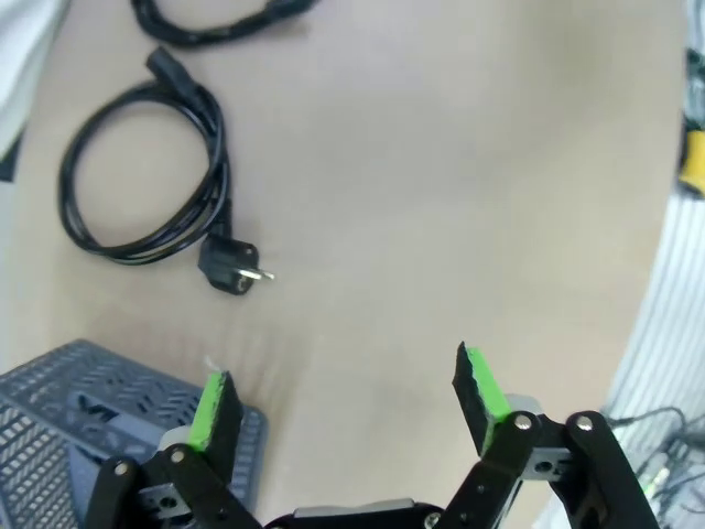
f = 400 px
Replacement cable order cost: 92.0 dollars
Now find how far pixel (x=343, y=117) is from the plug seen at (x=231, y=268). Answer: approximately 132 mm
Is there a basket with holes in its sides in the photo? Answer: Yes, there is.
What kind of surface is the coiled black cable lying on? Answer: A plain beige tabletop
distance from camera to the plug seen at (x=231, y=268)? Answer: approximately 260 mm
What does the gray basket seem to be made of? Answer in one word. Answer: Plastic
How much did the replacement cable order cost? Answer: The replacement cable order cost 92.0 dollars.
